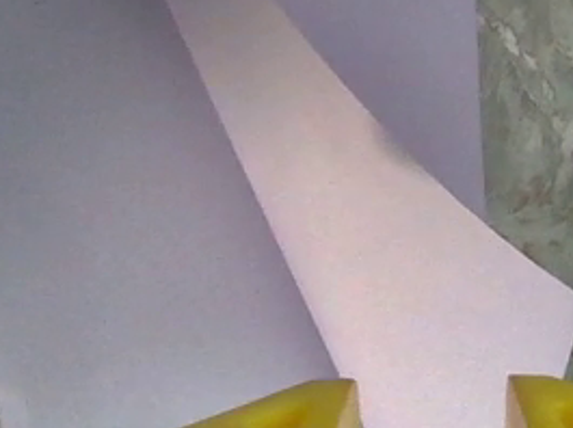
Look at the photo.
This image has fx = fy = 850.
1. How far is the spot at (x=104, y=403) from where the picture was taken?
approximately 14.8 centimetres
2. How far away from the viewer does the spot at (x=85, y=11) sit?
approximately 12.9 centimetres
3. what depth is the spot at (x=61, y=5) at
approximately 12.7 centimetres
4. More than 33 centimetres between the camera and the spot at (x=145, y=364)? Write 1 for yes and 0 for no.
0
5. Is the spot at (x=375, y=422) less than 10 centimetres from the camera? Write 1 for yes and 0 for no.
0
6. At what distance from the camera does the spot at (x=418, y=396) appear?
approximately 16.8 centimetres
